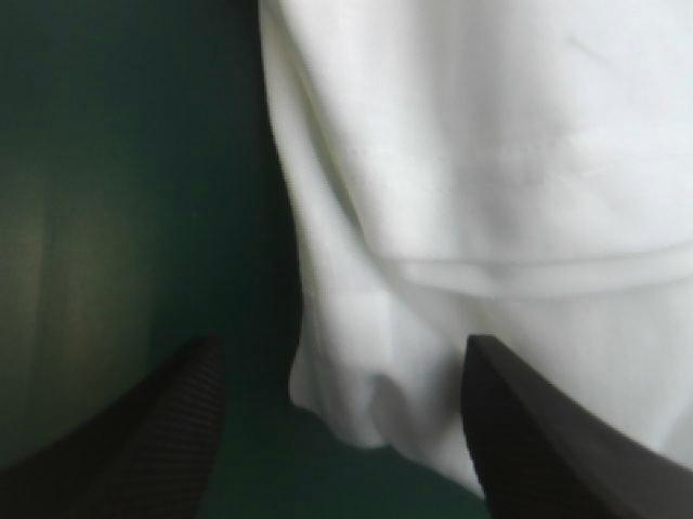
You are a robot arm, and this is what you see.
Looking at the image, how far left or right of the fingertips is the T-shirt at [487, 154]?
Right by 2.7 cm.
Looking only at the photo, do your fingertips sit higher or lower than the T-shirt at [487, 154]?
Lower.
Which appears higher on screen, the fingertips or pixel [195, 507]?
The fingertips.
